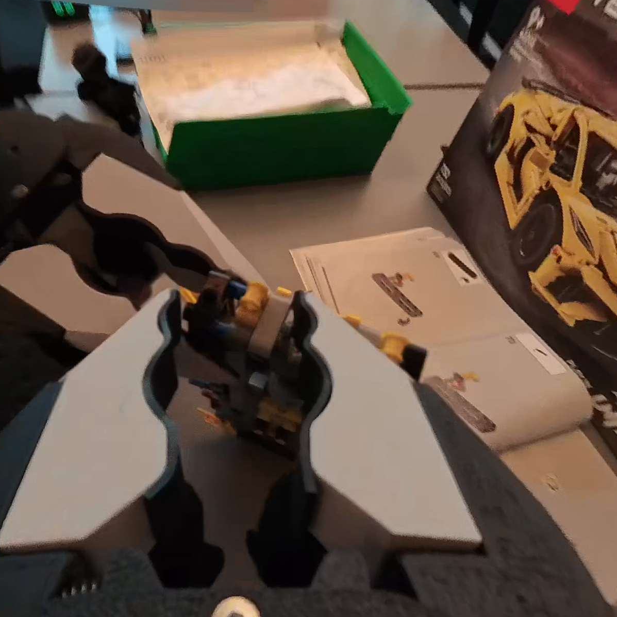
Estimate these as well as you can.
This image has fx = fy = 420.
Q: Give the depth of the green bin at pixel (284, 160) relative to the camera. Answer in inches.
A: 20.7 inches
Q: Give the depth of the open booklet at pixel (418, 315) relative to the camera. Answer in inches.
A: 18.4 inches
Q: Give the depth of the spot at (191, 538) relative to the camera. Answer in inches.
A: 11.5 inches
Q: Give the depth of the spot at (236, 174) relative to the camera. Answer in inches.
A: 20.5 inches
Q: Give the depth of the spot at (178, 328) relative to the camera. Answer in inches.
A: 4.9 inches
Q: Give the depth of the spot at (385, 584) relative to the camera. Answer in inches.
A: 2.6 inches
